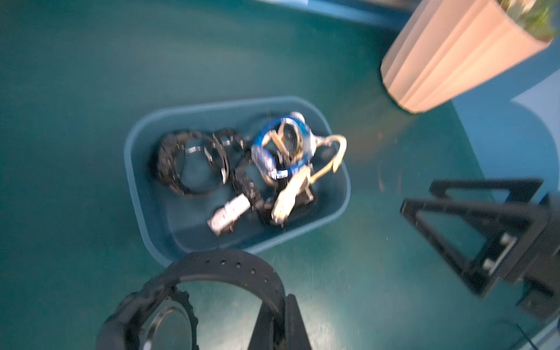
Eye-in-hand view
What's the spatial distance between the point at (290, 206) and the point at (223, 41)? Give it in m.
about 0.28 m
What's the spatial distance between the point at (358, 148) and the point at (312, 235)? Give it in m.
about 0.18 m
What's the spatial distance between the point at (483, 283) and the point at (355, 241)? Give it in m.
about 0.18 m
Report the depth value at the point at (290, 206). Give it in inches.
about 9 in
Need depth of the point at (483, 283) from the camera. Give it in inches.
about 5 in
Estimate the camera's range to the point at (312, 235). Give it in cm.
about 29 cm
